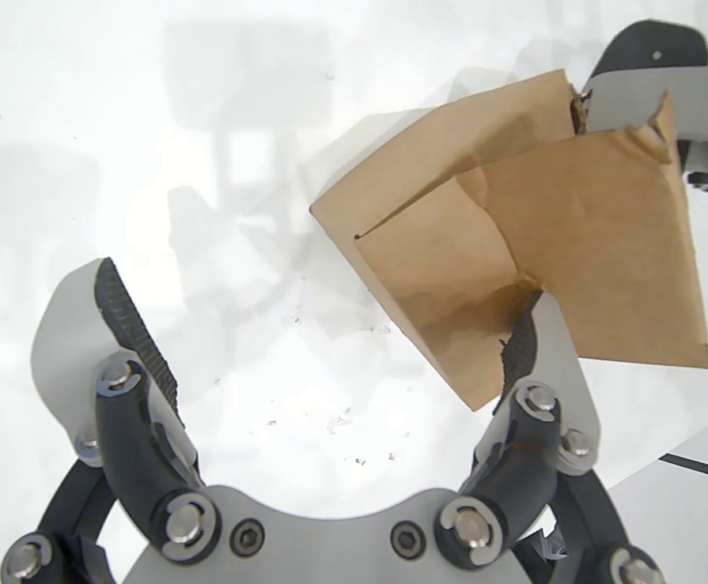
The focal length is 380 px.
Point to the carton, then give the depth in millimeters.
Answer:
[529, 243], 110 millimeters

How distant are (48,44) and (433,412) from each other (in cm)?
26.3

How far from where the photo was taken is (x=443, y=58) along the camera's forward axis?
0.17 m

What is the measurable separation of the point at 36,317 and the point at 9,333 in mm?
15

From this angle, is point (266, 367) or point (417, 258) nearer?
point (417, 258)

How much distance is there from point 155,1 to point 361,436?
0.780ft

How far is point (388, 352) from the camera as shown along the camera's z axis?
217mm

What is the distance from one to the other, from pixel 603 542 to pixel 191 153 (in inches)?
6.93

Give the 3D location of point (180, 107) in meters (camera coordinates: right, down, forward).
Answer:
(-0.071, -0.076, 0.146)

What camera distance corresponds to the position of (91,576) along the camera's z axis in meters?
0.07

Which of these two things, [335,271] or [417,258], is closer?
[417,258]

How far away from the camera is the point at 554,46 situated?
185 millimetres

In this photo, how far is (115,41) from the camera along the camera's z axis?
0.431ft

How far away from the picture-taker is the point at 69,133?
13.6 centimetres

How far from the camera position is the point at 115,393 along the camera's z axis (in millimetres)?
72

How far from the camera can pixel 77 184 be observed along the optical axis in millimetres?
143

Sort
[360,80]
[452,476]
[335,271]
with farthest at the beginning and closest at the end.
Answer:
[452,476] → [335,271] → [360,80]

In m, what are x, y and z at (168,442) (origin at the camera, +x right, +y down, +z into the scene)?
(-0.038, 0.031, 0.074)
